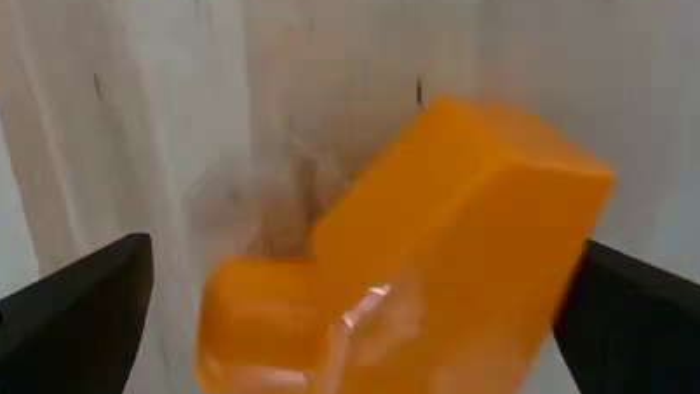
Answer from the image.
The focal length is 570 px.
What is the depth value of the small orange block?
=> 3.7 inches
